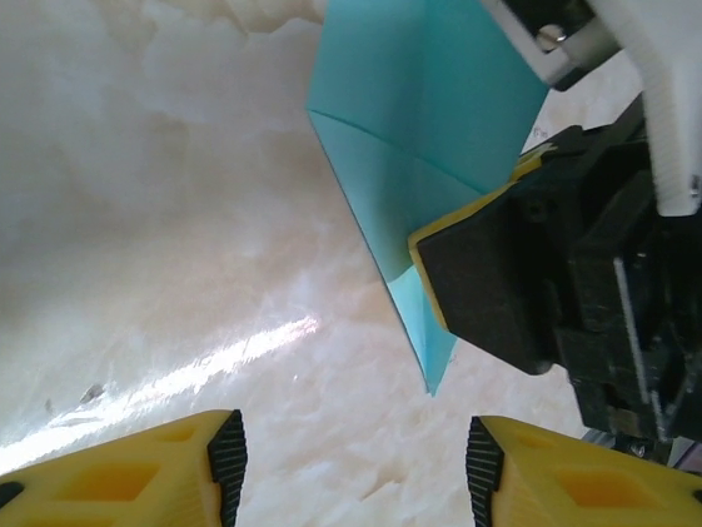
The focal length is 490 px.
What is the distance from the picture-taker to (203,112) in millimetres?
139

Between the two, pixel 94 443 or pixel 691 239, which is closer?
pixel 691 239

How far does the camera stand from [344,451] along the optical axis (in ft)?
0.636

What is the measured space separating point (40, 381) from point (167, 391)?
0.108ft

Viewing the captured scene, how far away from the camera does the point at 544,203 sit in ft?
0.419

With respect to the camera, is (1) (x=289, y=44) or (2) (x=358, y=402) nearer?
(1) (x=289, y=44)

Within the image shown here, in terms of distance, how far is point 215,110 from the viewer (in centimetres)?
14.1

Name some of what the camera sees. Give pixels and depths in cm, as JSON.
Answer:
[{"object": "table", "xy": [212, 359], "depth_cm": 15.2}]

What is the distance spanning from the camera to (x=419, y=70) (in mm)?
190

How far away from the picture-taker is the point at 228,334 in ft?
0.505

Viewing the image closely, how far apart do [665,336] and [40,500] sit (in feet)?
0.413

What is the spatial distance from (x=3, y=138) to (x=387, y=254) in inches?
4.99

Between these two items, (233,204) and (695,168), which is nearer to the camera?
(695,168)

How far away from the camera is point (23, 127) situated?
112mm

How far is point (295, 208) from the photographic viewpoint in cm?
16.4

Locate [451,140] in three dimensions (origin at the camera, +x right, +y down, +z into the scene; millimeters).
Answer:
(39, -47, 189)

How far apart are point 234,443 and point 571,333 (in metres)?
0.081

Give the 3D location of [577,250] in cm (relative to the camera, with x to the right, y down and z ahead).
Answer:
(4.7, -0.3, 10.2)
